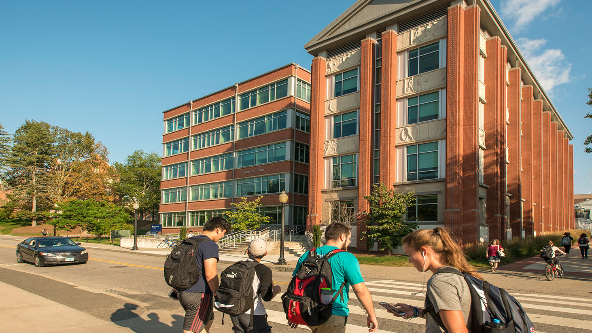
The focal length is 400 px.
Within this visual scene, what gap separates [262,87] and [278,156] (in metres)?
7.47

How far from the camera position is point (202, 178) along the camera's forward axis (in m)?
45.2

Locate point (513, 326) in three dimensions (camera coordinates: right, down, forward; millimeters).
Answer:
(1181, 867, 2091)

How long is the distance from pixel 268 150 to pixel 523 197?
23270 millimetres

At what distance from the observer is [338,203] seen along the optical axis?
29.1 meters

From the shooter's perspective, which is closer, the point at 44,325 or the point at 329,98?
the point at 44,325

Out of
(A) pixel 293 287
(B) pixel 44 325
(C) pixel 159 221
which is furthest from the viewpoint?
(C) pixel 159 221

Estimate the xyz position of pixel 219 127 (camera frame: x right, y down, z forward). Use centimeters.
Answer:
(-819, -414, 4384)

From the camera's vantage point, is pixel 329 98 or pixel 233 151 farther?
pixel 233 151

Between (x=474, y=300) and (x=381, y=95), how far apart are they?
26.4 m

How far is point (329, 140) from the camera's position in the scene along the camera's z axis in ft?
99.5

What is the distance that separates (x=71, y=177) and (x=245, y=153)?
128 ft

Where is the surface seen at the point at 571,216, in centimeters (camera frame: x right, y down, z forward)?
(3901, 703, 5489)

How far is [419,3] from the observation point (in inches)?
1025

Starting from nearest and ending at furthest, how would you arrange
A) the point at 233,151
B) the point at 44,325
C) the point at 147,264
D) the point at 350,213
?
the point at 44,325 → the point at 147,264 → the point at 350,213 → the point at 233,151

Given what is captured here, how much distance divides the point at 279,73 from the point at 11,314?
108 feet

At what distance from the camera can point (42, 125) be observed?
7846cm

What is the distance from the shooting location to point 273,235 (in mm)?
33166

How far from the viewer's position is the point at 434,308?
2.26 meters

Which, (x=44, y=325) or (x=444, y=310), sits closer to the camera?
(x=444, y=310)

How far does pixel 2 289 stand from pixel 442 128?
73.9 feet

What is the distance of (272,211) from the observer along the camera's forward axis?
36.7m

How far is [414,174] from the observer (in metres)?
25.7
